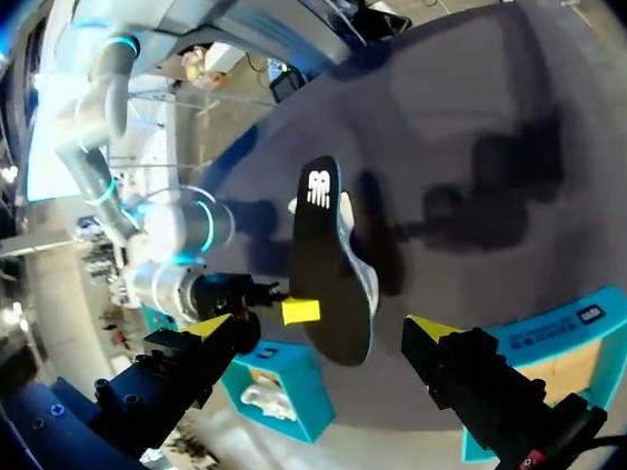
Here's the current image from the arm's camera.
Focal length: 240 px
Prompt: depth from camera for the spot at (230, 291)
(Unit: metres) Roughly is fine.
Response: 0.27 m

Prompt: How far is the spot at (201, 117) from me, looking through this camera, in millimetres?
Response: 2128 mm

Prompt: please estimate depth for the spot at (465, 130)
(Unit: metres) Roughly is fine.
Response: 0.33 m

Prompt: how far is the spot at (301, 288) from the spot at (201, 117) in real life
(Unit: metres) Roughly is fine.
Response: 2.60 m

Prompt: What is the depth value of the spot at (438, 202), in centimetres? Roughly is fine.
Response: 38 cm

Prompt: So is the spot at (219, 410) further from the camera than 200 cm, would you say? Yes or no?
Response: yes

